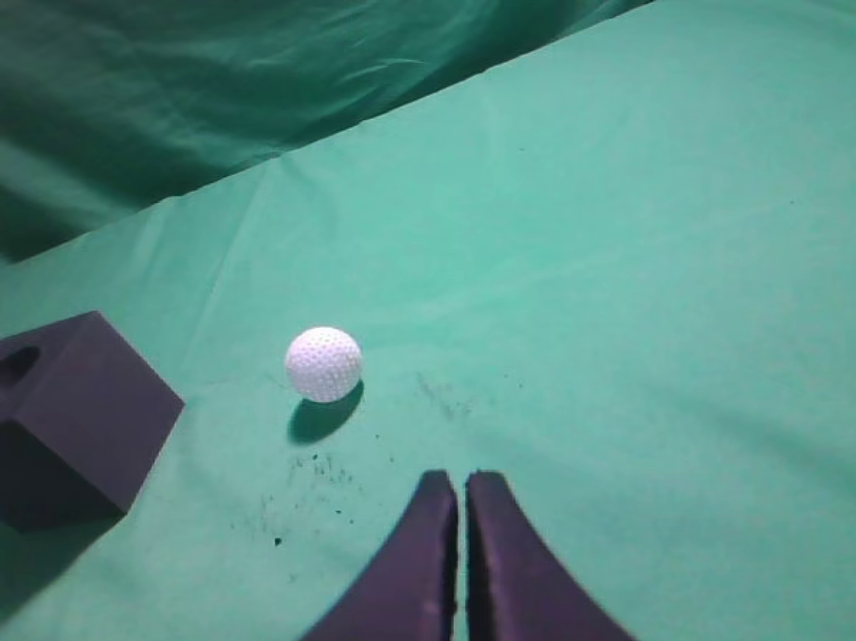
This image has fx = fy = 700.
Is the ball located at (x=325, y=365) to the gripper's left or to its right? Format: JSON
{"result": "left"}

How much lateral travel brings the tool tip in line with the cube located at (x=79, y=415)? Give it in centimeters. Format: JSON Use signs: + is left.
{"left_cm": 18.8}

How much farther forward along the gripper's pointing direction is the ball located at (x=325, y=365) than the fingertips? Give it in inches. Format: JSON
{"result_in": 8.3}

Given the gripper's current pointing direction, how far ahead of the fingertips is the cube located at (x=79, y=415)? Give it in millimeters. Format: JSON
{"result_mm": 214}

